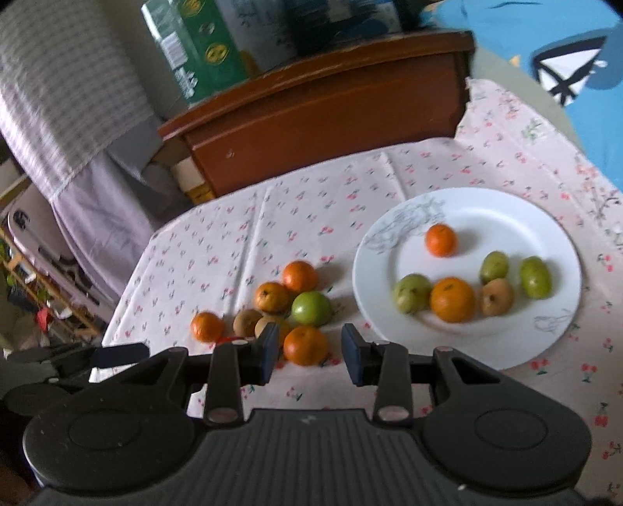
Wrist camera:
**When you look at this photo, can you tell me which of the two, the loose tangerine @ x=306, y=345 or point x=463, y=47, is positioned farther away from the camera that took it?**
Point x=463, y=47

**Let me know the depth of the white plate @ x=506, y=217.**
238 mm

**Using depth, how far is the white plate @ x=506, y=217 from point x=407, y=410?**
264 mm

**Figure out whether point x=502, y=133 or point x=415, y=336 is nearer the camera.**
Point x=415, y=336

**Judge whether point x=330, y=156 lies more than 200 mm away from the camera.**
Yes

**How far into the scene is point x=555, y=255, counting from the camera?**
184 mm

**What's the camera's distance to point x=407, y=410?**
58 mm

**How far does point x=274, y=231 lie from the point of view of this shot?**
365 mm

